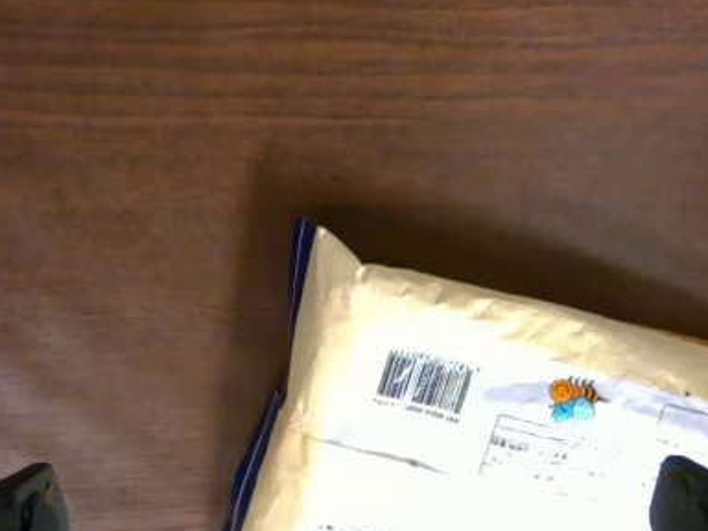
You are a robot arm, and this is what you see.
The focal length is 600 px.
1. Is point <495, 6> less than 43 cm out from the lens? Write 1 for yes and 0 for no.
1
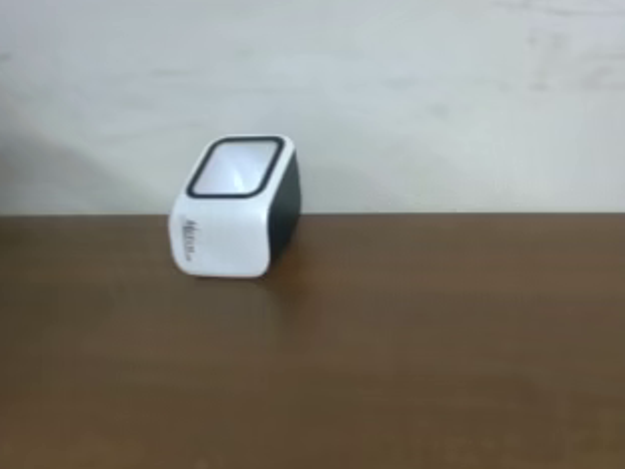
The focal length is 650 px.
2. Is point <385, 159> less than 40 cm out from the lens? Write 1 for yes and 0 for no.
0
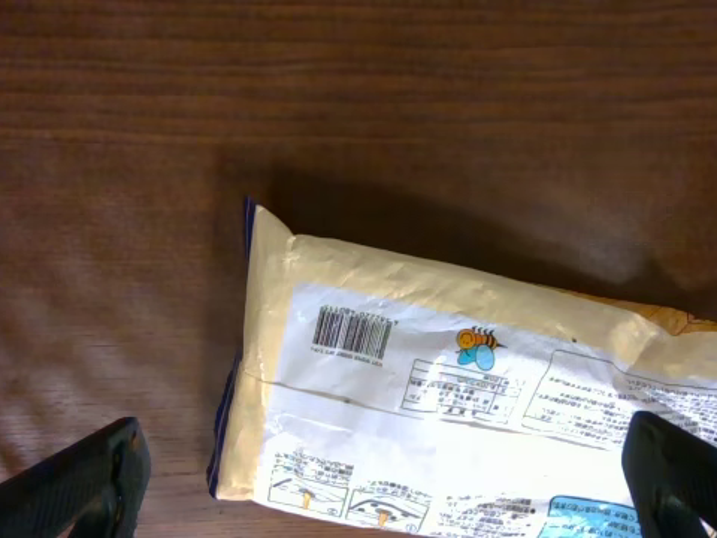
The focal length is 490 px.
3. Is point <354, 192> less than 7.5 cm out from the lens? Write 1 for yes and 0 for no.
0
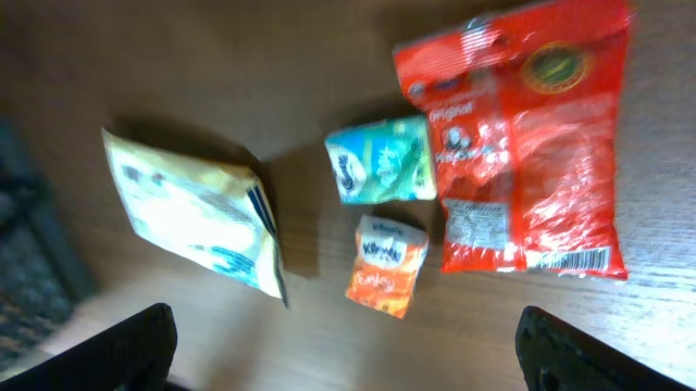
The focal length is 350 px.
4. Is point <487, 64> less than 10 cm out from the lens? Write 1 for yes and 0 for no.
0
